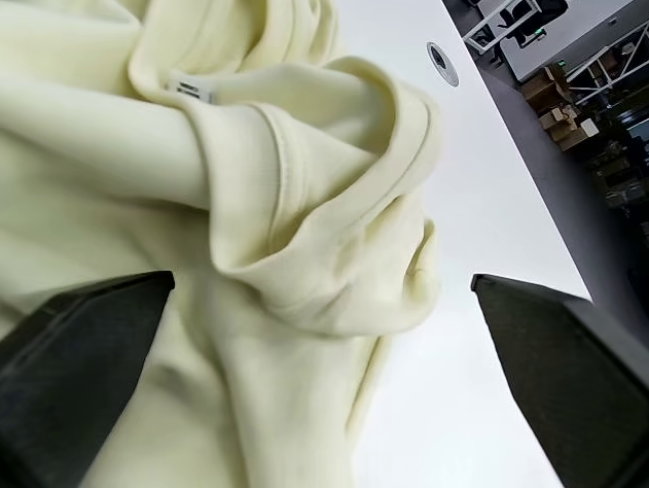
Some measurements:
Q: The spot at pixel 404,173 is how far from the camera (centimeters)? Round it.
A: roughly 9 cm
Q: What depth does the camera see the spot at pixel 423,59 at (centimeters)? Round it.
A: roughly 36 cm
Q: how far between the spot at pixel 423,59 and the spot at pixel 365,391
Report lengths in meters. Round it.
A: roughly 0.36 m
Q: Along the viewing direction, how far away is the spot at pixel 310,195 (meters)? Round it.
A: roughly 0.09 m
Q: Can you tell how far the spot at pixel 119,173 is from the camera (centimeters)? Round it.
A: roughly 8 cm
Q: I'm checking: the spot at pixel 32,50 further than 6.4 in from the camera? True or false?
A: false
